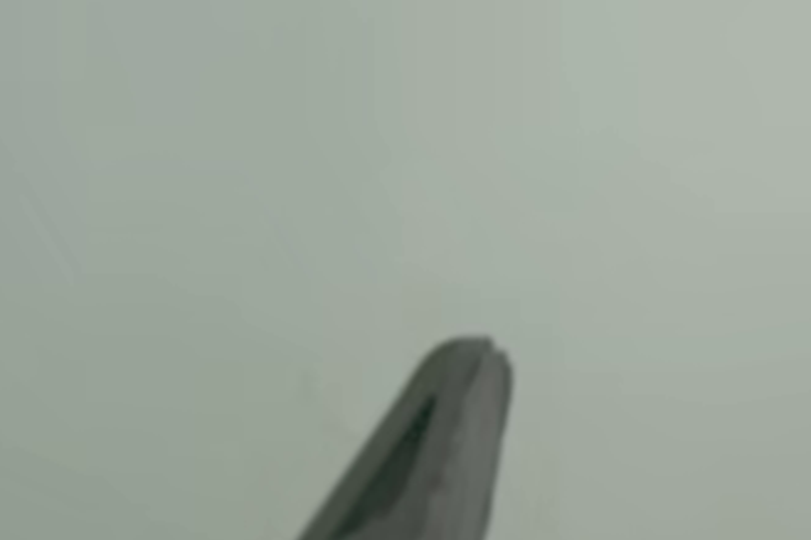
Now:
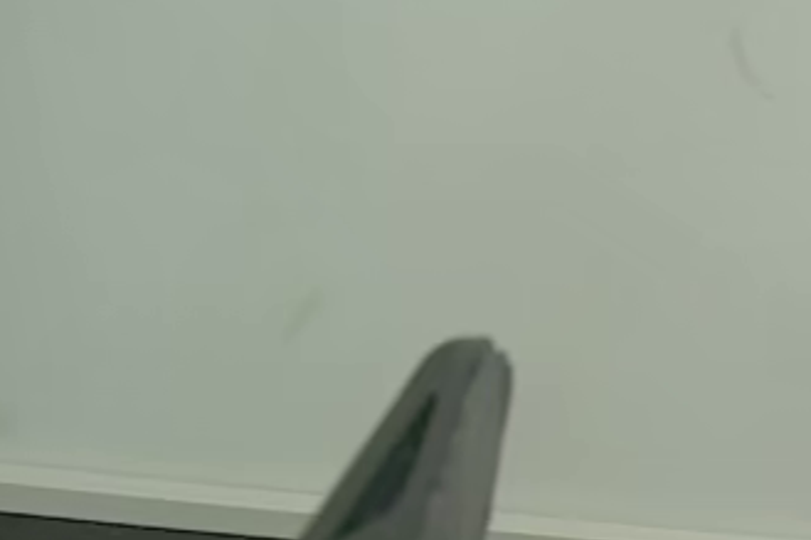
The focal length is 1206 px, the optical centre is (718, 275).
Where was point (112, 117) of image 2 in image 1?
out of view
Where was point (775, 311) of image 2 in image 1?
out of view
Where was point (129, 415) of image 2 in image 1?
out of view
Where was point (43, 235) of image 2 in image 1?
out of view
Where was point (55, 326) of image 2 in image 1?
out of view
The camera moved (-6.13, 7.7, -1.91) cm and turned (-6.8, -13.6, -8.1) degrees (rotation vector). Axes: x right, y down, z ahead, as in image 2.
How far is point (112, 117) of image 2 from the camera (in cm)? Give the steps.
In image 1: out of view, so can't triangulate
Estimated depth ≈ 57.1 cm
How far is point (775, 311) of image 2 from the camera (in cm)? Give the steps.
In image 1: out of view, so can't triangulate
Estimated depth ≈ 65.2 cm
